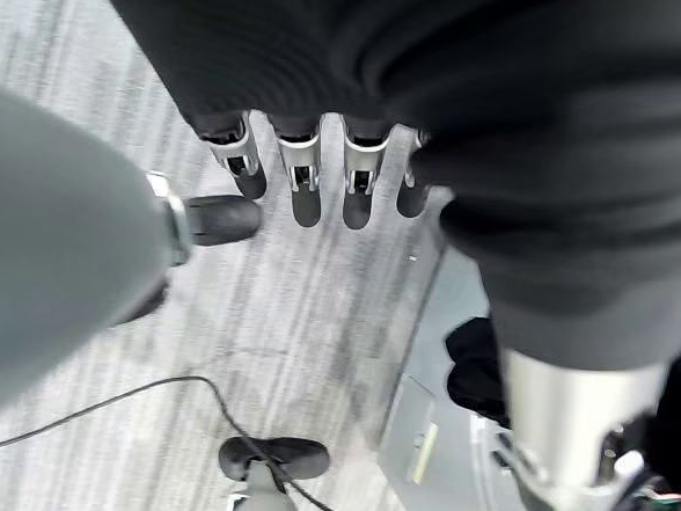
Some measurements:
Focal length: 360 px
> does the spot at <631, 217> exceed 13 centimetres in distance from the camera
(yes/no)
no
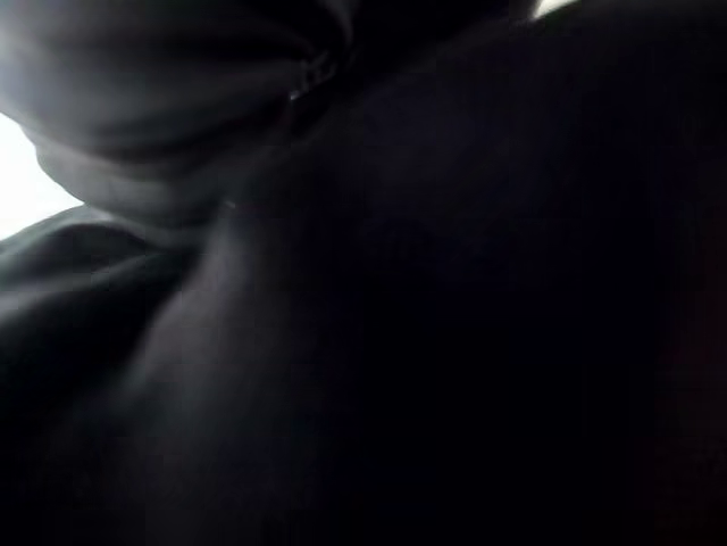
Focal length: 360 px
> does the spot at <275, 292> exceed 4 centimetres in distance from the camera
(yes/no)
yes
